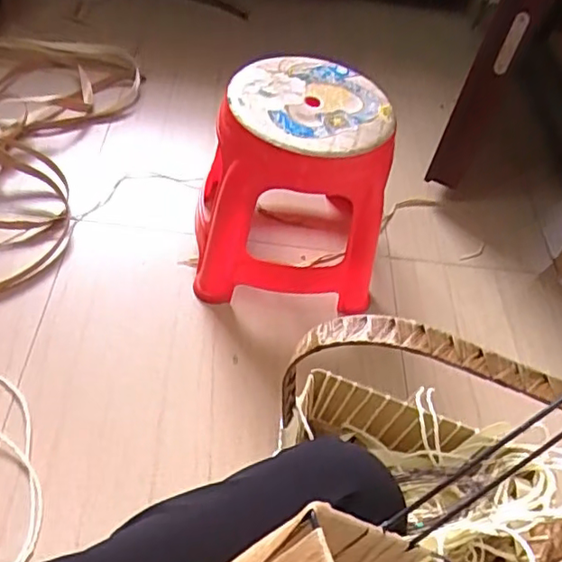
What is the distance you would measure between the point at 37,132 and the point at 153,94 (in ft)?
0.94

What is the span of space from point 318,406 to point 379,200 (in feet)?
1.11

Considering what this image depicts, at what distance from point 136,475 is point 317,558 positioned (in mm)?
665

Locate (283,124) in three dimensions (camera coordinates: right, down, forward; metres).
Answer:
(0.004, -0.233, 0.888)

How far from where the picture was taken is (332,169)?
2.826 ft

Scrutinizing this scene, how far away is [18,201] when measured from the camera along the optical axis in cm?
113.2

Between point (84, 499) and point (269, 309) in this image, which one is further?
point (269, 309)

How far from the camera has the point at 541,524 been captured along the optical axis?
73.2 centimetres

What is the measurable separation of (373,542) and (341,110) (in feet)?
2.39

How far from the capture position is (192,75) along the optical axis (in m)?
1.93

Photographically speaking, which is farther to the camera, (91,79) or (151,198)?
(91,79)

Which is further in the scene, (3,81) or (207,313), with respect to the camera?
(3,81)

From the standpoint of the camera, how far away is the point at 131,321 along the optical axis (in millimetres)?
1083

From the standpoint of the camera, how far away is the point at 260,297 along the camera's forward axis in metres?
1.02

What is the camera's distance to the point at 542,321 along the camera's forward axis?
1.16m

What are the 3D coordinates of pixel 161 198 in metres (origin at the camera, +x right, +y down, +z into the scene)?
(-0.246, -0.168, 1.229)

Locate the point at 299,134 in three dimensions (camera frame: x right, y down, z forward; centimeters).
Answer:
(2.6, -21.4, 87.7)

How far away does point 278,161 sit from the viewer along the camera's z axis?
86.2 centimetres

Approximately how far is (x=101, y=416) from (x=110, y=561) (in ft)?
1.86

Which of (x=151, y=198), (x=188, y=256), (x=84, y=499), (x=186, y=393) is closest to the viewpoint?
(x=84, y=499)

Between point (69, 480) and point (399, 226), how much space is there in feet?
2.63

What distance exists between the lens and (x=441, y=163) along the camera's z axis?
1349 millimetres

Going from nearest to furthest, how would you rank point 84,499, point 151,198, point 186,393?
1. point 84,499
2. point 186,393
3. point 151,198
